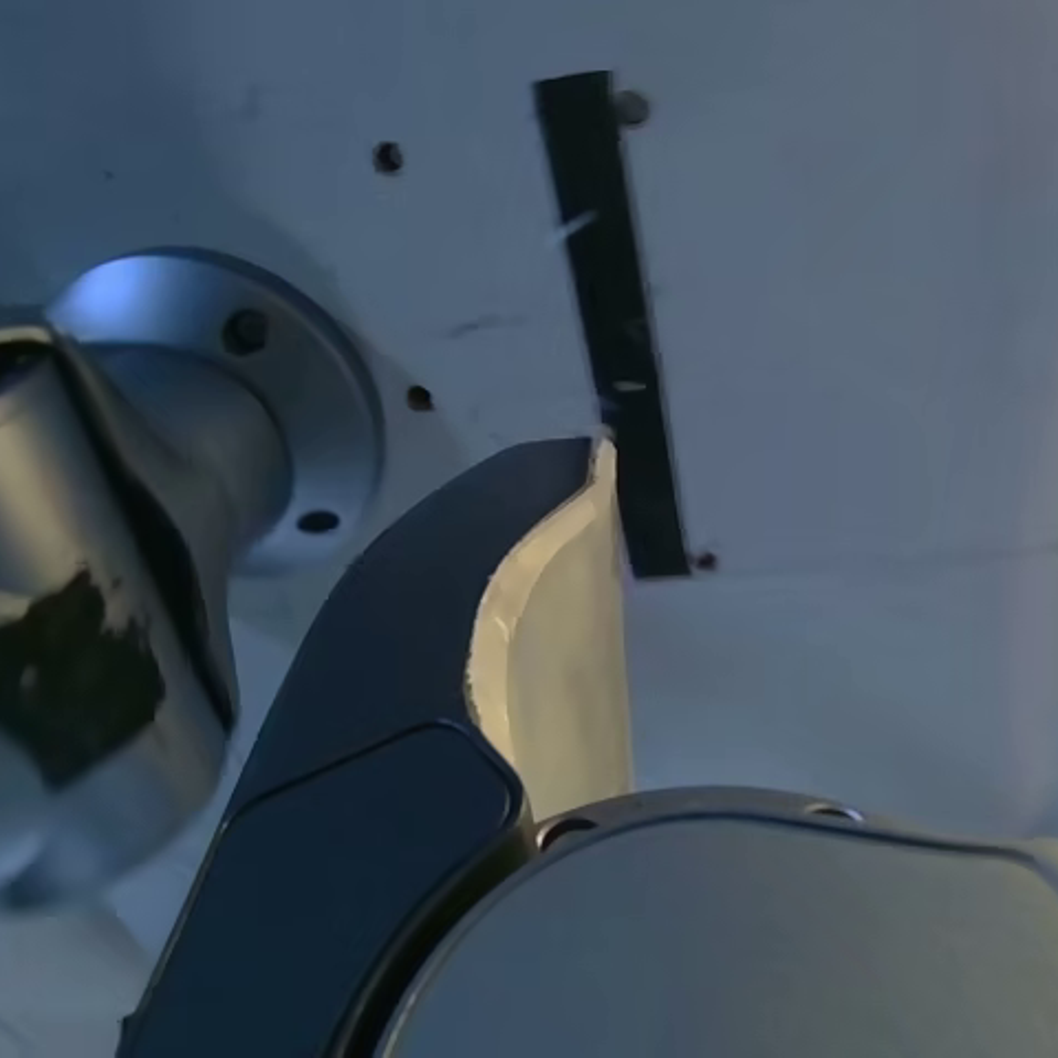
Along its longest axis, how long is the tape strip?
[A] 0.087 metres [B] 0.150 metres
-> B
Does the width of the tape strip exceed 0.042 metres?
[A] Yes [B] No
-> B
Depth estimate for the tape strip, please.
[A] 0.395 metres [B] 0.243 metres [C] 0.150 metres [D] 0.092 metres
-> B
